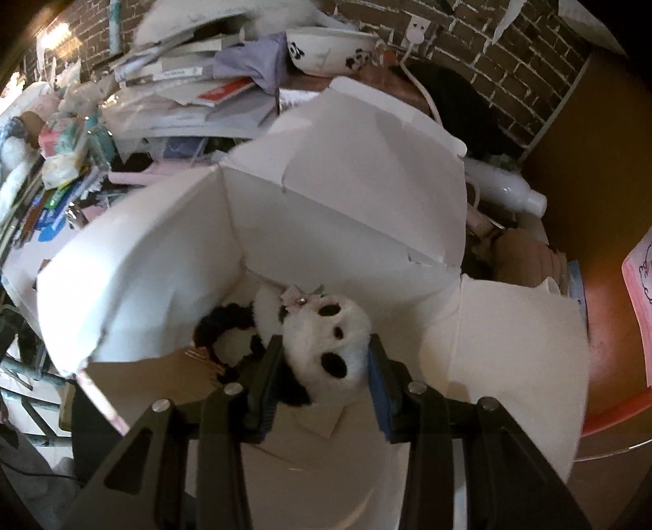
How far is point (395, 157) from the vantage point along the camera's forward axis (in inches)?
5.61

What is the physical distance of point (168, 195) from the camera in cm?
11.6

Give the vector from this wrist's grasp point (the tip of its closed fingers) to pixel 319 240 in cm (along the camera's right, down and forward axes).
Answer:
(-0.4, -5.6, 1.2)

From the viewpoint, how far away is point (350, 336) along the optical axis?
110mm

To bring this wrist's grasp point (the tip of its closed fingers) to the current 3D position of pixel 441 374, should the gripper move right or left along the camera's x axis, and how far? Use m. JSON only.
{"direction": "right", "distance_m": 0.050}

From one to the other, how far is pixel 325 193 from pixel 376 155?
0.048 m

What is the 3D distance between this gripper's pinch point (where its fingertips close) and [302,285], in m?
0.070

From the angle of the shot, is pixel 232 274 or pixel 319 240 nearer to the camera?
pixel 319 240

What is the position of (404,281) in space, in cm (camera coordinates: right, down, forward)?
(4.5, 0.3, 13.7)

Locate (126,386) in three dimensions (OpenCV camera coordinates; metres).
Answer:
(-0.196, 0.109, 0.170)

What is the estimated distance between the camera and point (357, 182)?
0.124 metres

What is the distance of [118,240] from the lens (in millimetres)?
95

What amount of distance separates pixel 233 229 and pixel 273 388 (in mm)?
123

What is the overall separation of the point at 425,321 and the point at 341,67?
0.272m

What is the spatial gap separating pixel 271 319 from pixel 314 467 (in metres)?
0.140

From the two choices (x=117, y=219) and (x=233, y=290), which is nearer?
(x=117, y=219)

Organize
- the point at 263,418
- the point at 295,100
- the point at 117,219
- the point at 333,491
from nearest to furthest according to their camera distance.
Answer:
the point at 263,418 → the point at 117,219 → the point at 333,491 → the point at 295,100

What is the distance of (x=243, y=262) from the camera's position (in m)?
0.205

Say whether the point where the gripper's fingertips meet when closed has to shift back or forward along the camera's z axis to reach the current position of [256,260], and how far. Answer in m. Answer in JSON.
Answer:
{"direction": "forward", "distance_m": 0.064}

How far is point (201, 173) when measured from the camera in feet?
0.417

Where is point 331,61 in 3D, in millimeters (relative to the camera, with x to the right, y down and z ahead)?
(6, -234, 198)

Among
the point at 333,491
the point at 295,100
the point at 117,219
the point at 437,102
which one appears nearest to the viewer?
the point at 117,219

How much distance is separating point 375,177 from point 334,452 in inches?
8.58

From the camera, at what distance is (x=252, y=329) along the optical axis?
0.209m

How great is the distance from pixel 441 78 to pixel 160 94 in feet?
1.291

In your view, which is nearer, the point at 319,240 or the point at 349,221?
the point at 349,221

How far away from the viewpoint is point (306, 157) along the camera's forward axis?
127 millimetres
